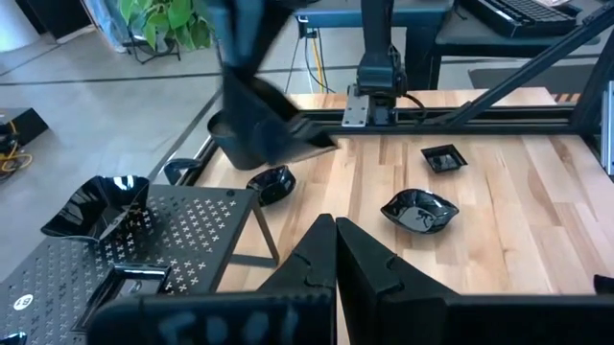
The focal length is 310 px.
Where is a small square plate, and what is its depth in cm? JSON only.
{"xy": [444, 158], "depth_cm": 56.0}
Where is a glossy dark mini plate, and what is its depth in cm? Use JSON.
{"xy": [416, 210], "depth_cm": 47.3}
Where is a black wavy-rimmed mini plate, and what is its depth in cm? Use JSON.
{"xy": [92, 214], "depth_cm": 34.1}
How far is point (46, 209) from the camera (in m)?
1.947
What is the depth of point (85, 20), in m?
4.578
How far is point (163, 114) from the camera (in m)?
2.643
